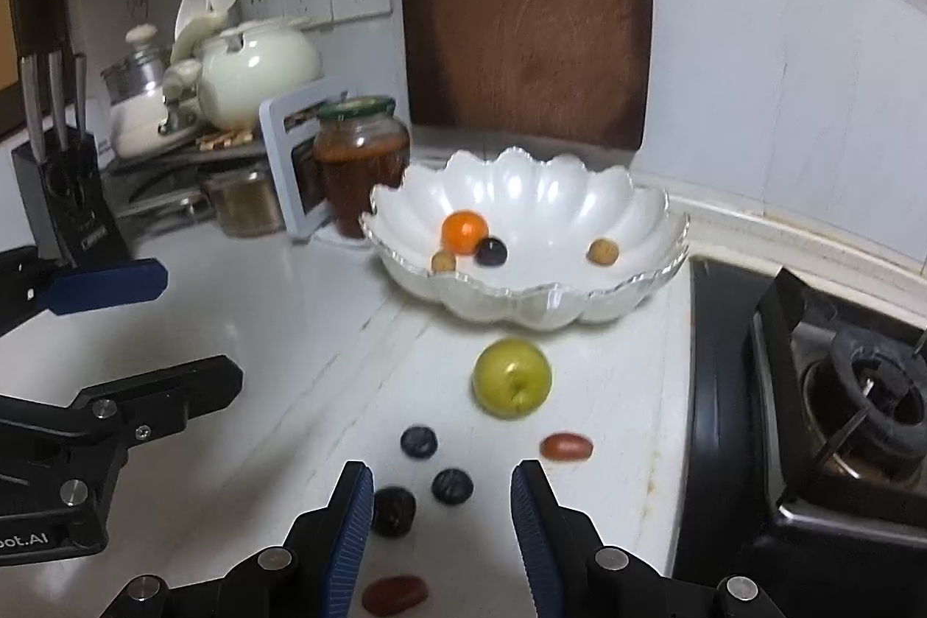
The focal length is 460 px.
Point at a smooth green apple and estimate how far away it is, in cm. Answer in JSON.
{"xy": [511, 387], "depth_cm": 26.0}
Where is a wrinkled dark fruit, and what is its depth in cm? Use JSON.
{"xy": [393, 511], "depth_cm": 21.7}
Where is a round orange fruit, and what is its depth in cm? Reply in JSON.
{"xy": [463, 230], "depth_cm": 40.3}
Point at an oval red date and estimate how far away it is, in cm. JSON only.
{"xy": [566, 446], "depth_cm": 24.9}
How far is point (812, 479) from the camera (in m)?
0.17
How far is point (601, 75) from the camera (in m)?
0.37
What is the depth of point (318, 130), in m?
0.45
